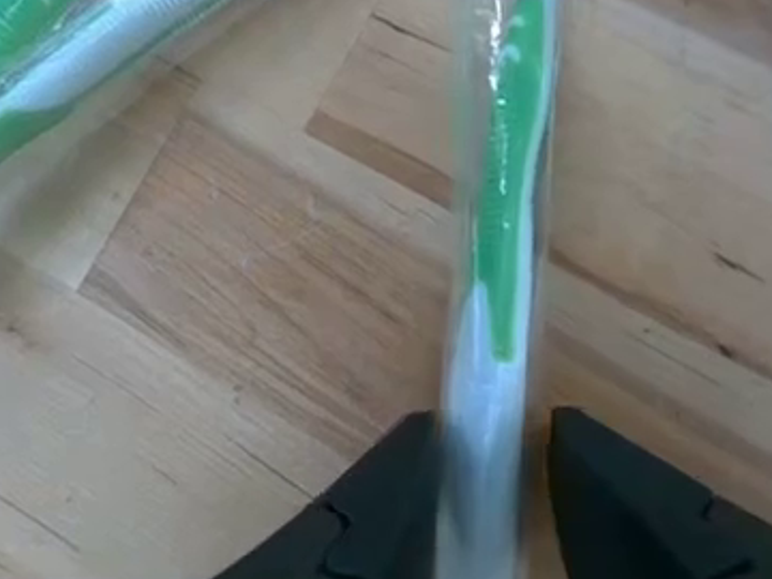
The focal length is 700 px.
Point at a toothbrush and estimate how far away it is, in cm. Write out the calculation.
Location: (487, 369)
Edges: (458, 311), (533, 317)
Size in pixels = √((533 - 458)² + (317 - 311)²) = 75 px
Physical size ≈ 1.1 cm
Distance from the camera = focal length · physical size / size in pixels = 700 · 1.1 / 75 = 10.3 cm
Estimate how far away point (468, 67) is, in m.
0.11
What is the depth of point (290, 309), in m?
0.11
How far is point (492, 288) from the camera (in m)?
0.10
